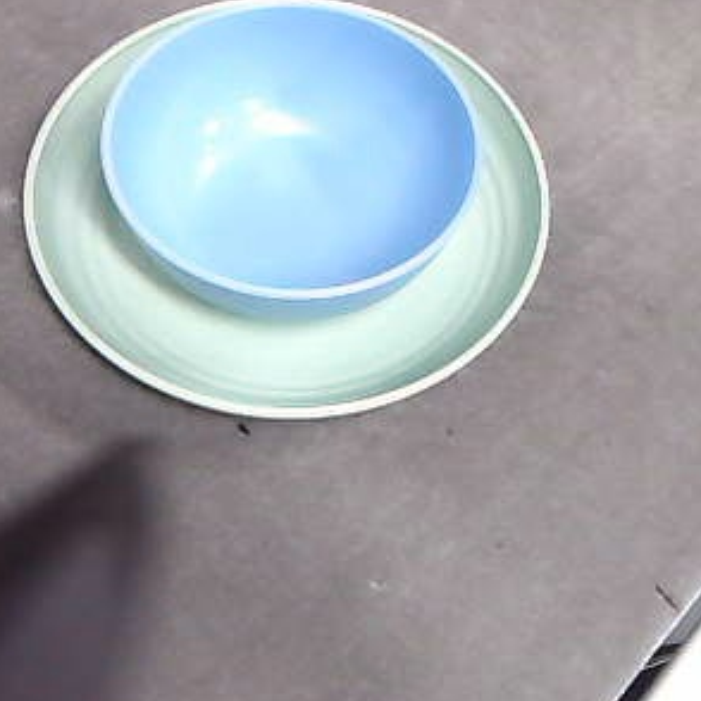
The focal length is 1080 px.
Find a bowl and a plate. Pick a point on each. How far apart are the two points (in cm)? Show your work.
Bowl: at (287, 151), depth ≈ 45.3 cm
Plate: at (480, 284), depth ≈ 42.5 cm
Difference in the image plane ≈ 9.7 cm
Depth difference = 45.3 − 42.5 = 2.8 cm
Straight-line distance = √(difference in the image plane² + depth difference²) = √(9.7² + 2.8²) = 10.1 cm
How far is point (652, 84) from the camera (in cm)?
51.5
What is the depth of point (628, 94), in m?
0.508
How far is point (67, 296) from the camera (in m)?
0.395
